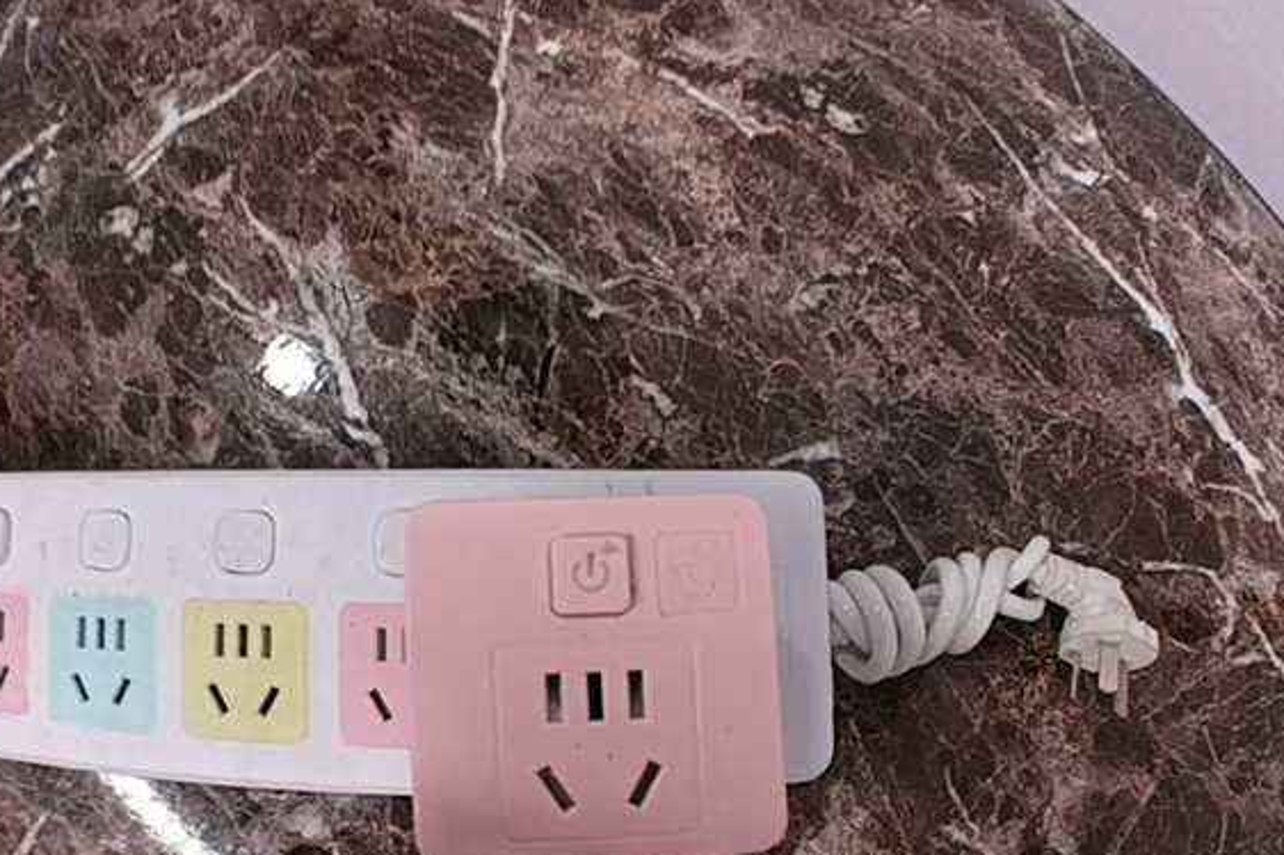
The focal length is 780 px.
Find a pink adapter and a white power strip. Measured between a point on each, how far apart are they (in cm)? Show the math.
Pink adapter: pixel (592, 636), depth ~ 12.2 cm
White power strip: pixel (115, 568), depth ~ 16.2 cm
Offset across the image ~ 12.8 cm
Depth offset = 16.2 - 12.2 = 4.0 cm
Distance = sqrt(offset across the image**2 + depth offset**2) = sqrt(12.8**2 + 4.0**2) = 13.4 cm
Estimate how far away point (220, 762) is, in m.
0.159
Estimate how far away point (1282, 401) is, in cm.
27.6
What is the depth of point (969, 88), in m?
0.272
